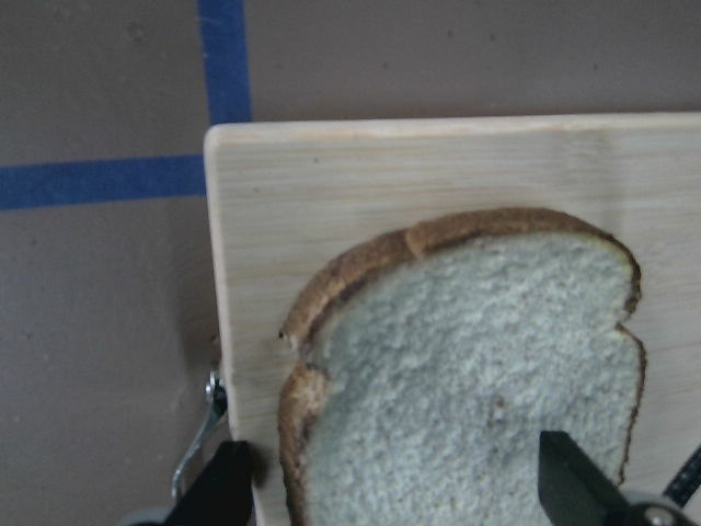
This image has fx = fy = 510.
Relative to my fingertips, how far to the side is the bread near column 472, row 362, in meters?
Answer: right 0.019 meters
